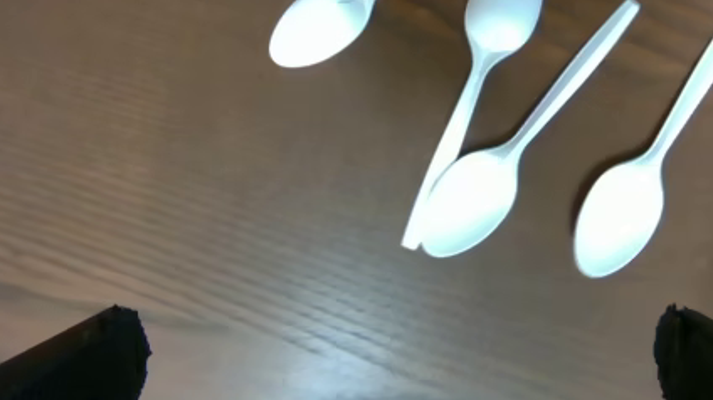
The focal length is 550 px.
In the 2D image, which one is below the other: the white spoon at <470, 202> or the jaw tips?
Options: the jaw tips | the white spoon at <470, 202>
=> the jaw tips
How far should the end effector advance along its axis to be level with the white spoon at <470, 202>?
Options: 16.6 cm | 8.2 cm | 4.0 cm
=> 16.6 cm
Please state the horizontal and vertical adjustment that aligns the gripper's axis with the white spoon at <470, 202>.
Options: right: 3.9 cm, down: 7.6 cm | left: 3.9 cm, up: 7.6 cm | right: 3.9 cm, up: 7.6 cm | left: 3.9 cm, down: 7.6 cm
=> right: 3.9 cm, down: 7.6 cm
